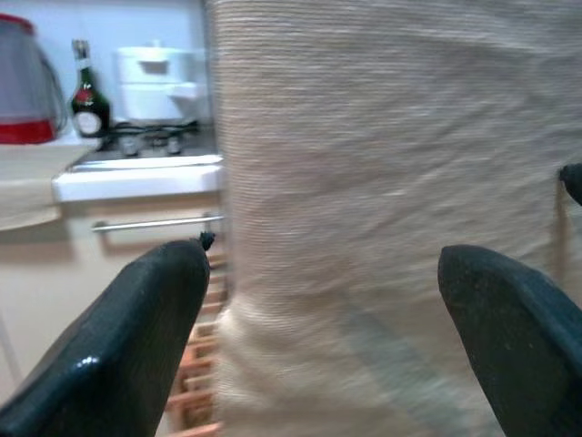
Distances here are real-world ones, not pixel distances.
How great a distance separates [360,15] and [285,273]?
0.11 metres

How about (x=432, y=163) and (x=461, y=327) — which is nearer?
(x=461, y=327)

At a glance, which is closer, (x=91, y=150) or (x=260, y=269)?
(x=260, y=269)

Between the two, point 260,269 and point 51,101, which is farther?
point 51,101

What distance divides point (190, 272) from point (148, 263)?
0.01m

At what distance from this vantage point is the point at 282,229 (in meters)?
0.17

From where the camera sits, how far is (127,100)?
862 millimetres

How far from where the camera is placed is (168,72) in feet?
2.75

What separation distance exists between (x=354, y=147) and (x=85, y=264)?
2.114 ft

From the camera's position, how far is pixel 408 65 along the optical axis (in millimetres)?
148

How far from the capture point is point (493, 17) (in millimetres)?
143

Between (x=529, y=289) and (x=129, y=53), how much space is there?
3.091ft

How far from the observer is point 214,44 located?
0.485ft

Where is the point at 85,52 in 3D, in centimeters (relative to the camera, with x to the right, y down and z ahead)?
(-51.2, -40.9, 91.0)

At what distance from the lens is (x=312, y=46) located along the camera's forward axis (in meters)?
0.14

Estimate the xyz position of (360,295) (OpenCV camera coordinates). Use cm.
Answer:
(3.4, 3.8, 18.2)

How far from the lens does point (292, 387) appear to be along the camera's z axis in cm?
19.4

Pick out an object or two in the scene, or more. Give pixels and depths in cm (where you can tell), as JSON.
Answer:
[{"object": "counter", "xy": [137, 177]}, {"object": "dark bottle", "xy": [87, 96], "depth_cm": 92.3}, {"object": "white pot", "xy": [155, 82], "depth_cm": 84.0}, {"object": "hob", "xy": [150, 138], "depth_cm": 79.2}]
